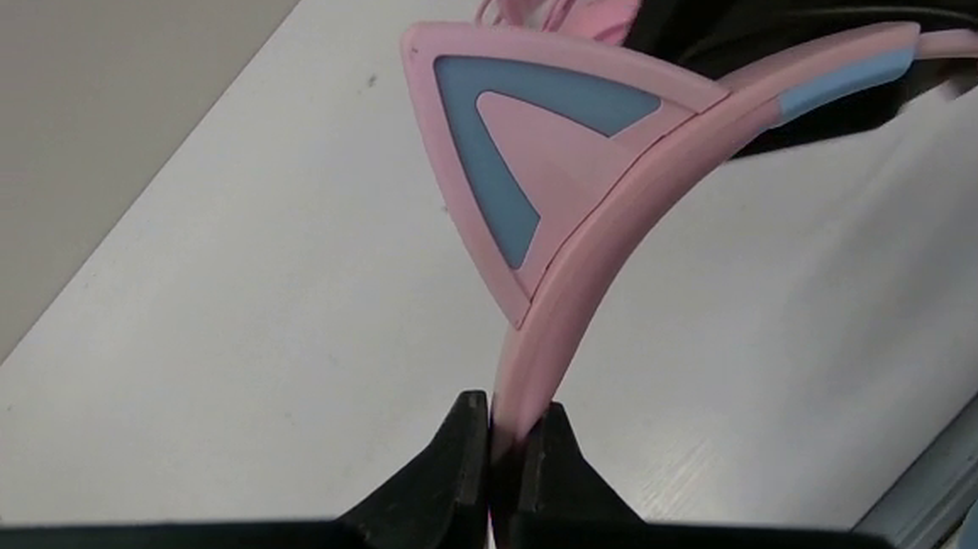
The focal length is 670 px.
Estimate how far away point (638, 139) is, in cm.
11.0
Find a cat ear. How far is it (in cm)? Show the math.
Location: (536, 119)
Edges: (418, 25), (605, 195)
Span in the image = sqrt((605 - 418)^2 + (195 - 25)^2) = 253 px
Real span ≈ 4.0 cm
Depth = focal length * real span / span in the image = 670 * 4.0 / 253 = 10.6 cm
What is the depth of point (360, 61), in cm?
63.4
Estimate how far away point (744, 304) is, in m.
0.473
